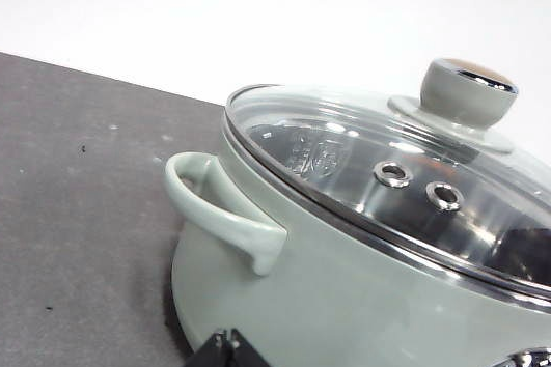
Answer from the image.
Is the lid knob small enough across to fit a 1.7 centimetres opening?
no
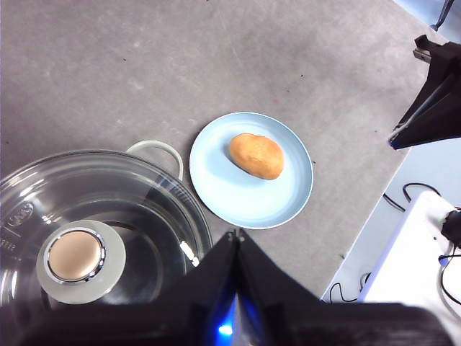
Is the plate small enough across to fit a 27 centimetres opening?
yes
